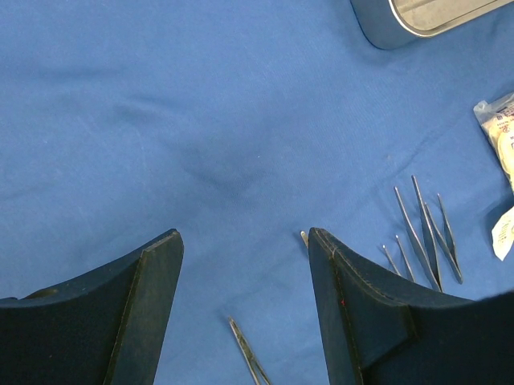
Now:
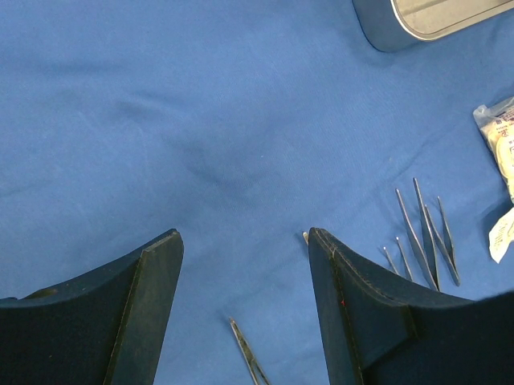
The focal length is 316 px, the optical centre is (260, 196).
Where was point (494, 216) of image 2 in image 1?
[497, 213]
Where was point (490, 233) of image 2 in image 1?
[493, 230]
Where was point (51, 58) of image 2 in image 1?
[50, 65]
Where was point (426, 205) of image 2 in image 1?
[425, 203]
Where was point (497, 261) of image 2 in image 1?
[501, 258]
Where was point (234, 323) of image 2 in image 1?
[233, 322]
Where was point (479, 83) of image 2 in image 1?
[479, 78]
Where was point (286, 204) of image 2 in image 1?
[283, 204]
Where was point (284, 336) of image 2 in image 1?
[284, 335]
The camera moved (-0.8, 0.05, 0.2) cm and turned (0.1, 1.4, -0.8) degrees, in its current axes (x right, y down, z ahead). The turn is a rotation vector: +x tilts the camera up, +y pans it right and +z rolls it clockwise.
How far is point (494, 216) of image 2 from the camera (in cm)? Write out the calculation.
Same point in image 1: (497, 213)
Lens distortion: small
Corrected for the turn = (497, 213) rotated by (-0.1, -1.4, 0.8) degrees = (485, 216)
Parallax in x = 485 - 494 = -9 px, too small to triangulate
Depth: about 30.6 cm
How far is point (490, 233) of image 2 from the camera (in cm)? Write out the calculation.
Same point in image 1: (493, 230)
Lens distortion: small
Corrected for the turn = (493, 230) rotated by (-0.1, -1.4, 0.8) degrees = (481, 233)
Parallax in x = 481 - 490 = -9 px, too small to triangulate
Depth: about 30.1 cm
